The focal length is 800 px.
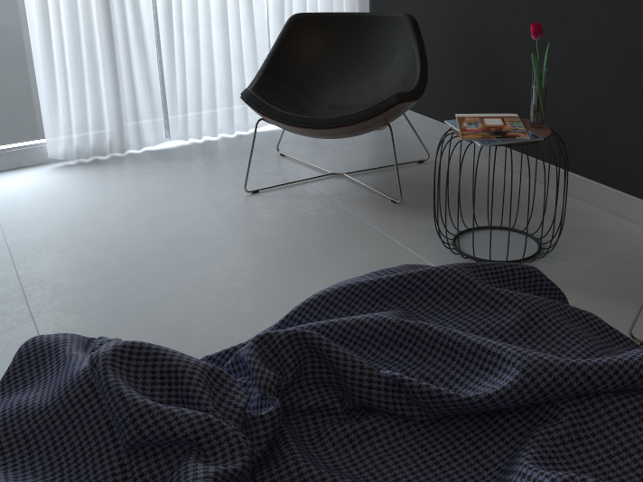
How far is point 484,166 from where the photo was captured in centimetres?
370

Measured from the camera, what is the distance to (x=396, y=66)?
359 cm

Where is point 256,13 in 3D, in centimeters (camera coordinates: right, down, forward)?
(-34, -120, 411)

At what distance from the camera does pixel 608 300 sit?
2.53 metres

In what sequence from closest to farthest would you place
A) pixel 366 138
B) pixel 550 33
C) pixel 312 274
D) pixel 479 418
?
1. pixel 479 418
2. pixel 312 274
3. pixel 550 33
4. pixel 366 138

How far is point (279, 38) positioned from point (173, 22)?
63cm

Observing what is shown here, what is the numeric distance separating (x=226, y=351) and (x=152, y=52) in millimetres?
2986

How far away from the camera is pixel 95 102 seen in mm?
3869

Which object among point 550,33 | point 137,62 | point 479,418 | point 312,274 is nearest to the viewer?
point 479,418

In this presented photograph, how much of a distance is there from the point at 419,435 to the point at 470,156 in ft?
9.42

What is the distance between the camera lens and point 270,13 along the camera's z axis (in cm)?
415

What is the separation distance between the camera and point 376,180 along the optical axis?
141 inches

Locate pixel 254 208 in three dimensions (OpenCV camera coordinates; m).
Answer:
(-0.28, -0.13, 3.30)

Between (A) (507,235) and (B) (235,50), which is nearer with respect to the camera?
(A) (507,235)

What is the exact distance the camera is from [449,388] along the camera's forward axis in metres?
1.12

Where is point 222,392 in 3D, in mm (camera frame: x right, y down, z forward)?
(-132, 200, 1075)

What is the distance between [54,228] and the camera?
3169 millimetres

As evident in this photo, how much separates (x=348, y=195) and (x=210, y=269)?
2.78 feet

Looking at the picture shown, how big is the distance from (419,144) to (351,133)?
890 millimetres

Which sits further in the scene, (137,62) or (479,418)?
(137,62)

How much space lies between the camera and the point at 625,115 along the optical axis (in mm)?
2985

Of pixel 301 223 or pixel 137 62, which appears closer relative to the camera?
pixel 301 223

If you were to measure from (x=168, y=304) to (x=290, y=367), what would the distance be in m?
1.52
